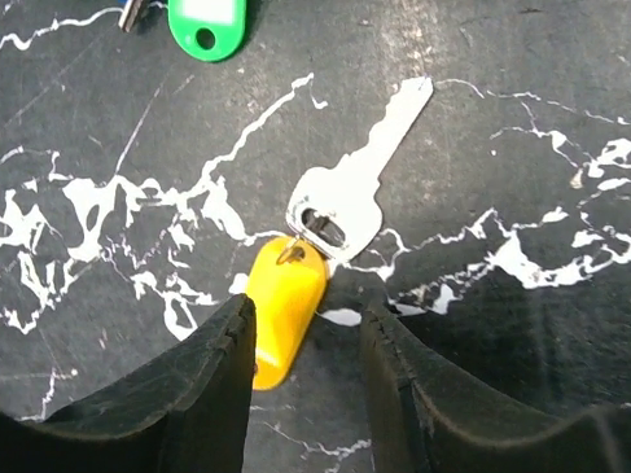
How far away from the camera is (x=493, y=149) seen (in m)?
0.138

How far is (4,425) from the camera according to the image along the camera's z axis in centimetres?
3.6

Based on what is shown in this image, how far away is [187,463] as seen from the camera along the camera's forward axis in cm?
7.1

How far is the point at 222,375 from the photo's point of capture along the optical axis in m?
0.096

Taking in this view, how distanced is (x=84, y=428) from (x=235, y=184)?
0.107 m

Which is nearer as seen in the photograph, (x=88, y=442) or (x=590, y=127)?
(x=88, y=442)

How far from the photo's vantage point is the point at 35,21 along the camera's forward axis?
18.7 centimetres

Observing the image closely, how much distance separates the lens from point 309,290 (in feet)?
0.504

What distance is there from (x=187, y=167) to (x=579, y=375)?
0.402 ft

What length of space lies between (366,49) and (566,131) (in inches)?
2.14

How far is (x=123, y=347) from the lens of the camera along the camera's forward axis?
0.187 meters

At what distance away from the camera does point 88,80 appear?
0.595ft

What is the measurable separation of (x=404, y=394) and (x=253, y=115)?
0.102 m

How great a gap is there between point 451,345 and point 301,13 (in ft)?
0.321

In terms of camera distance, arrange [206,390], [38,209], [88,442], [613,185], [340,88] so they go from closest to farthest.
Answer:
1. [88,442]
2. [206,390]
3. [613,185]
4. [340,88]
5. [38,209]

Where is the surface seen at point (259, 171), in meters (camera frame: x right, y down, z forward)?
(-0.016, -0.019, 0.162)

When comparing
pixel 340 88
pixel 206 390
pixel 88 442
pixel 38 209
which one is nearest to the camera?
pixel 88 442

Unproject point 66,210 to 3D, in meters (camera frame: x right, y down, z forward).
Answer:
(-0.085, -0.009, 0.190)

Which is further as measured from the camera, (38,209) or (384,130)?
(38,209)

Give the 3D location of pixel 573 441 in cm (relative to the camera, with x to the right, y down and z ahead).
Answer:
(1.7, 1.3, 3.6)

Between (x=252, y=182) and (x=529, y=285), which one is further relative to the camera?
(x=252, y=182)

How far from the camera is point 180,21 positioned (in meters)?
0.158

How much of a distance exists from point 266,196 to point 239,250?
1.9 centimetres
